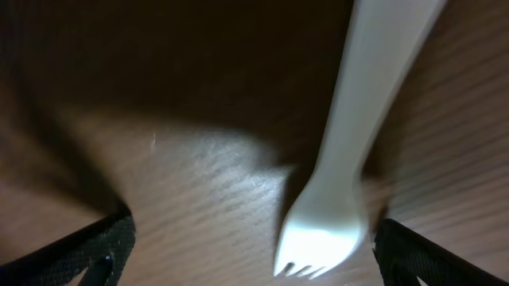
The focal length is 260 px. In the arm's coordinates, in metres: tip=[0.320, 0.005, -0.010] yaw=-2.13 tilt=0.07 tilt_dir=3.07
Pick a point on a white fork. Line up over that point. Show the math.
White fork: at (322, 234)
Where the gripper would land: (251, 225)
Gap right in the picture ≈ 0.028 m
Gap up in the picture ≈ -0.003 m
Picture right, in the arm's axes = (cos(yaw), sin(yaw)) = (cos(-2.13), sin(-2.13)) = (-0.531, -0.848)
Picture up, in the arm's axes = (-sin(yaw), cos(yaw)) = (0.848, -0.531)
Move = gap right * picture right + gap up * picture up = 0.028 * (-0.531, -0.848) + (-0.003) * (0.848, -0.531) = (-0.017, -0.022) m
New position = tip + move = (0.320, 0.005) + (-0.017, -0.022) = (0.303, -0.017) m
Distance to move = sqrt((-0.017)^2 + (-0.022)^2) = 0.028 m
Lined up before moving (within 0.02 m)? 0.028 >= 0.02, so no
